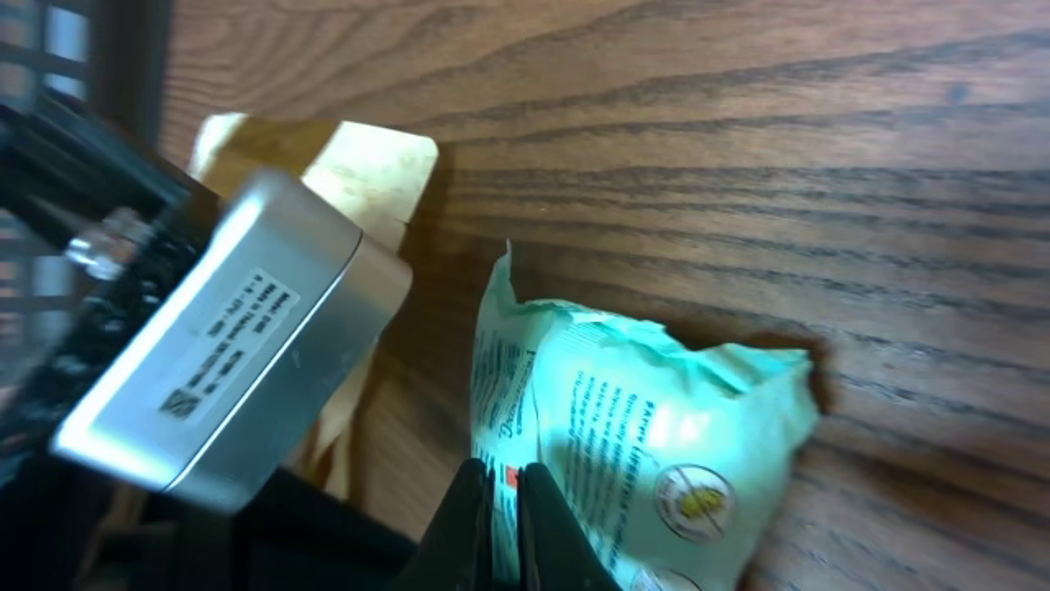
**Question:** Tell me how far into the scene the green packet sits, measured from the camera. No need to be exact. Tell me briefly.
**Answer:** Maybe 4 inches.

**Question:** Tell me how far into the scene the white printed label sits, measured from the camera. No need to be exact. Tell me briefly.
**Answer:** Maybe 3 inches.

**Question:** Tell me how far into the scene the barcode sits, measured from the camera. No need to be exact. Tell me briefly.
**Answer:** Maybe 3 inches.

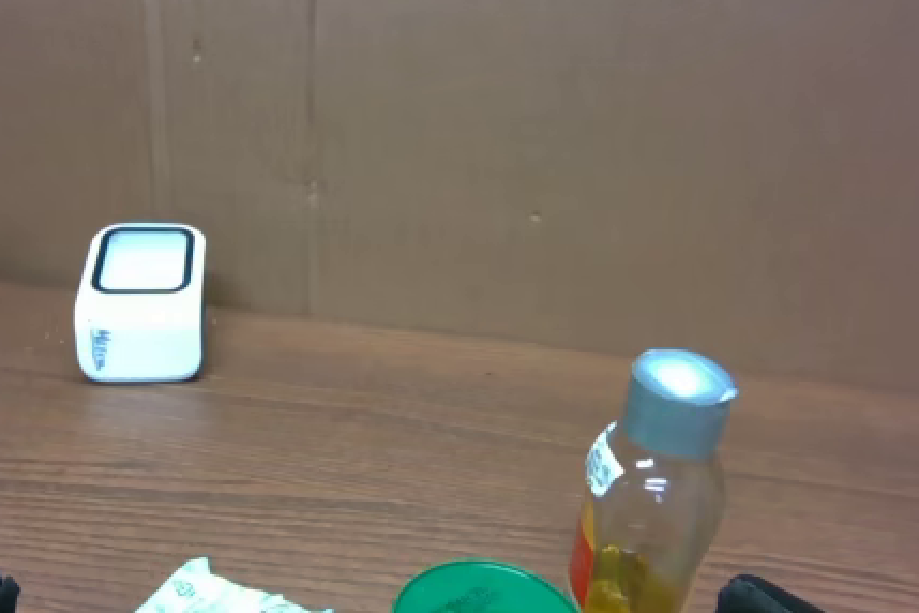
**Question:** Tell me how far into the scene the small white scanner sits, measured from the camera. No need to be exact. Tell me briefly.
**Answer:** Maybe 20 inches.

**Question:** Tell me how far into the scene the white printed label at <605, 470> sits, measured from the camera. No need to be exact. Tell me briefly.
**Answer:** Maybe 9 inches.

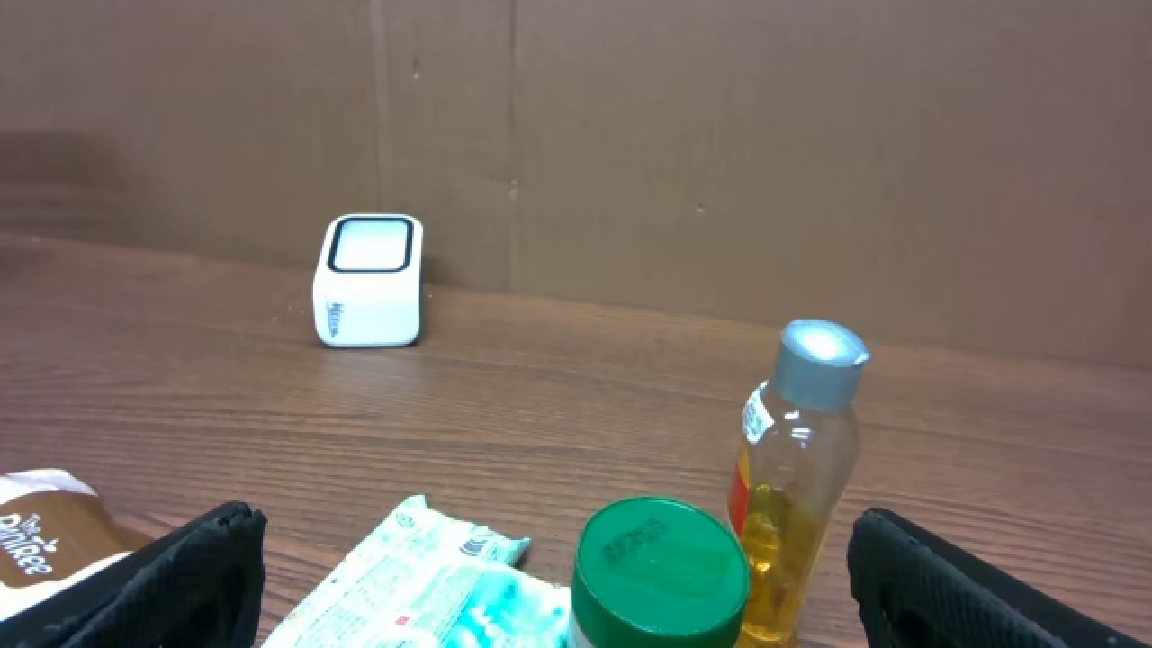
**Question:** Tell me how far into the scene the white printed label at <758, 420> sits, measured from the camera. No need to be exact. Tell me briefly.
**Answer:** Maybe 9 inches.

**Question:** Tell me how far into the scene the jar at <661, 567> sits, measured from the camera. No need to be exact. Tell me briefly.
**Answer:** Maybe 8 inches.

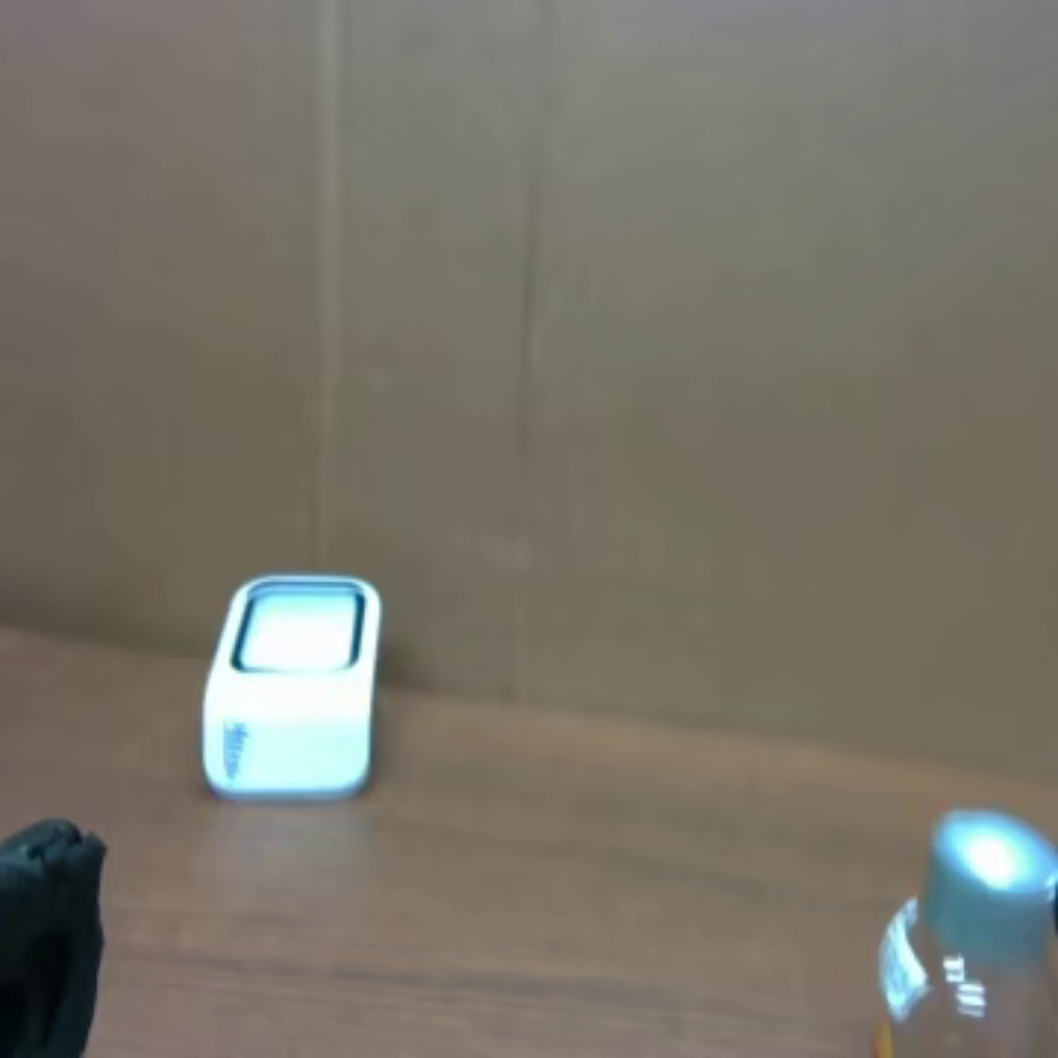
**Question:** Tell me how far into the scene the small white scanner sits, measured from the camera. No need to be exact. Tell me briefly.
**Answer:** Maybe 21 inches.

